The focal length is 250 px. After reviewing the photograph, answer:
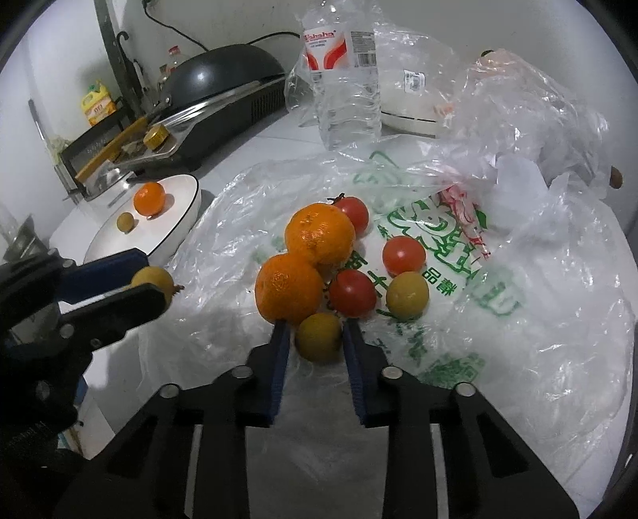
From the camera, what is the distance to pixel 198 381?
0.414 feet

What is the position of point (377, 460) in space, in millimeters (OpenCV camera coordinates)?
(30, 97, 87)

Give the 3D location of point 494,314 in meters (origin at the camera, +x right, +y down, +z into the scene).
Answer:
(0.111, 0.033, 0.120)

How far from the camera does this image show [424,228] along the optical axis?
0.177m

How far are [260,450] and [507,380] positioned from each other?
5.39 inches

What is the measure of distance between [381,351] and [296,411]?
0.059 metres

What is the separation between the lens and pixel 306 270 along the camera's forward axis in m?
0.127

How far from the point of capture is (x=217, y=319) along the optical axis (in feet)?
0.506

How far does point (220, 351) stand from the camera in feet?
0.452

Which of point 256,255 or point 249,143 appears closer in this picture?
point 256,255

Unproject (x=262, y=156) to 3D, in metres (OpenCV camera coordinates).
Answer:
(-0.074, -0.144, 0.314)

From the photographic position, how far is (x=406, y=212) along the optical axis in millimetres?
186

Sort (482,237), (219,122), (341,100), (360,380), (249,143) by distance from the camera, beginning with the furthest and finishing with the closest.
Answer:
(249,143) → (219,122) → (341,100) → (482,237) → (360,380)

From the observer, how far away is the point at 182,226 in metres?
0.190

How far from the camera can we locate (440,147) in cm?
14.8

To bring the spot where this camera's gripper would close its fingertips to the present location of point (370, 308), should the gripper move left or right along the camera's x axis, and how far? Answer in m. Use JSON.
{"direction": "right", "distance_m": 0.029}

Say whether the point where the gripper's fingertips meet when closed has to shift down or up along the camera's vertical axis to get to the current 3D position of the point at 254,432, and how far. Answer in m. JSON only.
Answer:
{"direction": "down", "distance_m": 0.055}

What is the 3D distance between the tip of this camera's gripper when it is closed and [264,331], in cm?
3.6

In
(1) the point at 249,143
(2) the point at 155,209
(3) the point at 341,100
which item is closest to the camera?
(3) the point at 341,100

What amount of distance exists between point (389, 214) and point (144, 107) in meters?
1.153

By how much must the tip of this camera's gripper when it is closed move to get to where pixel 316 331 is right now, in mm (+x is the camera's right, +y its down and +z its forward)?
(-1, -2, -14)

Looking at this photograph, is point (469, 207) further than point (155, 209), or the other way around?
point (155, 209)

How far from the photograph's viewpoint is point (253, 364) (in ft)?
0.277

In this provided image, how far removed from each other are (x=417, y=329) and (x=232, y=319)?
0.381 ft

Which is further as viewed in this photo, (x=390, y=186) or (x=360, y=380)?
(x=390, y=186)

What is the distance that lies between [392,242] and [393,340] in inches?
2.33

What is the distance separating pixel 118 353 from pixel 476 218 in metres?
0.301
